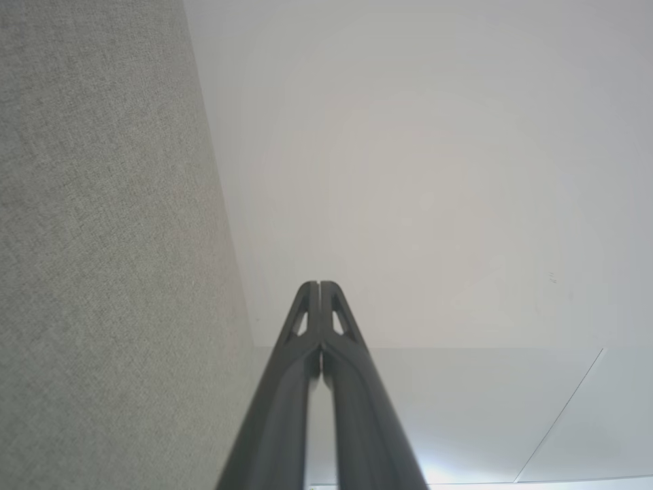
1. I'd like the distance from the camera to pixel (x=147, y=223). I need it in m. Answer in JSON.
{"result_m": 0.227}
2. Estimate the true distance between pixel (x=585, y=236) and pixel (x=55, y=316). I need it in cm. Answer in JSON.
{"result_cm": 69.0}
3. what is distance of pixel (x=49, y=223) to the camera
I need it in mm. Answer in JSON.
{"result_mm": 152}
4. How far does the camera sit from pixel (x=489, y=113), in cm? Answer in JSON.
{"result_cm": 47.6}
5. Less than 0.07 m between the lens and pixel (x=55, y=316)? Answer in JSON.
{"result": false}
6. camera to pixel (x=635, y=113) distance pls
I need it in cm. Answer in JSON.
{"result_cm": 43.7}
